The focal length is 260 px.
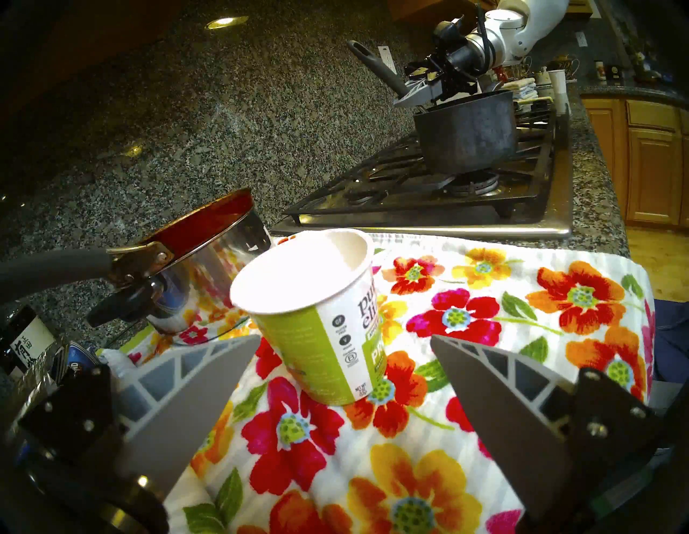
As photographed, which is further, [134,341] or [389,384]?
[134,341]

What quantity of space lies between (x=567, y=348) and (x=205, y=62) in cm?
71.3

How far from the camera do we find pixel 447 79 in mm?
377

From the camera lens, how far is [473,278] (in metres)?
0.224

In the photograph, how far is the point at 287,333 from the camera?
0.125m

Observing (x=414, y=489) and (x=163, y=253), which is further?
(x=163, y=253)

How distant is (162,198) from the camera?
451 mm

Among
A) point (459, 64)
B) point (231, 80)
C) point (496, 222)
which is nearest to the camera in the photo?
point (496, 222)

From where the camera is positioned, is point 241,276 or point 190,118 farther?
point 190,118

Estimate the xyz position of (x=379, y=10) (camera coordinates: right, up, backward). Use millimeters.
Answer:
(131, 964, -813)

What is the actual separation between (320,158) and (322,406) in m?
0.669

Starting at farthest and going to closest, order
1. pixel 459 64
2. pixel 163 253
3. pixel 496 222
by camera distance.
1. pixel 459 64
2. pixel 496 222
3. pixel 163 253

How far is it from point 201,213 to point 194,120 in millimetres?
375

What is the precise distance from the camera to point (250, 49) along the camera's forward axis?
0.524 meters

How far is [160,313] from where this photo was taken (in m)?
0.257

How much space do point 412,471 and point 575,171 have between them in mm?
433

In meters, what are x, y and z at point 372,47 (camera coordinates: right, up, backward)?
(0.101, 0.771, -0.812)

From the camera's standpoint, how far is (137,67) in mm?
371

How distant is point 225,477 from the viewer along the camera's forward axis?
0.147m

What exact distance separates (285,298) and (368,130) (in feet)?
2.698

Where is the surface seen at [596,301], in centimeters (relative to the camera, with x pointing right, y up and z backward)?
(17.6, -2.3, -15.3)

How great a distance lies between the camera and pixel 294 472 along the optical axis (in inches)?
5.48

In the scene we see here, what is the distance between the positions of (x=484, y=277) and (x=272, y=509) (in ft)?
0.744
